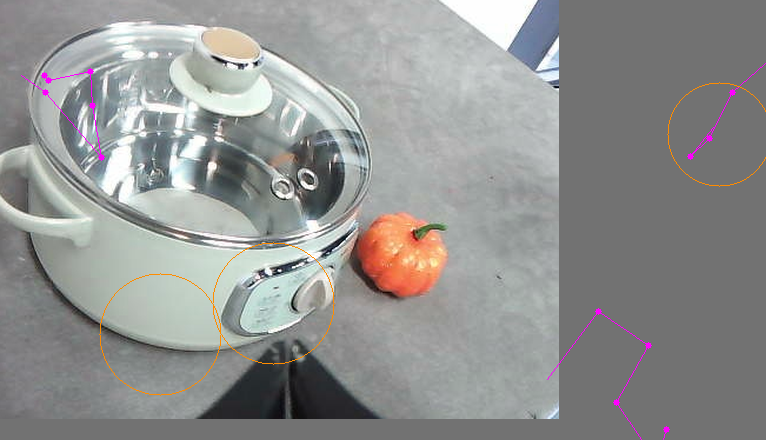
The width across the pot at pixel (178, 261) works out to 0.226 m.
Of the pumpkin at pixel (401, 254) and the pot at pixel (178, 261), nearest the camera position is the pot.
